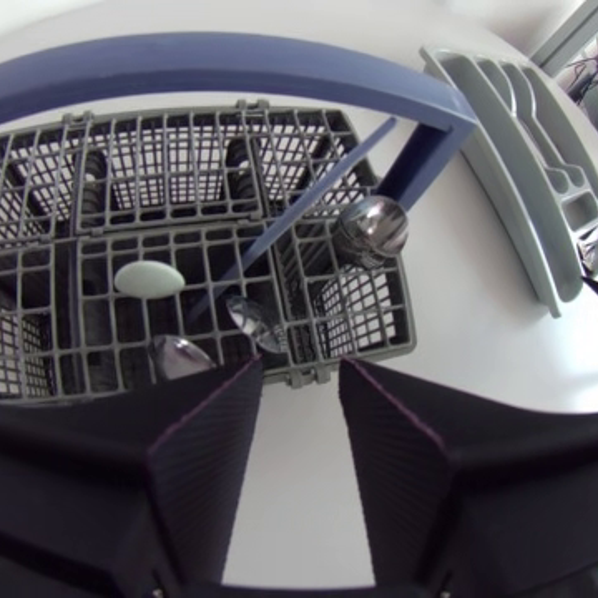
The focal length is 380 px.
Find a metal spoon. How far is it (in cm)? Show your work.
Pixel: (253, 318)
Endpoints: (232, 298), (285, 351)
Span in pixels = √((285 - 232)² + (351 - 298)²) = 75 px
True span ≈ 3.1 cm
Distance from the camera = focal length · true span / span in pixels = 380 · 3.1 / 75 = 15.7 cm
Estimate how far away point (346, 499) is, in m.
0.25
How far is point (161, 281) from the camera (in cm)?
11.9
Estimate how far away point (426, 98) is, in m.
0.10
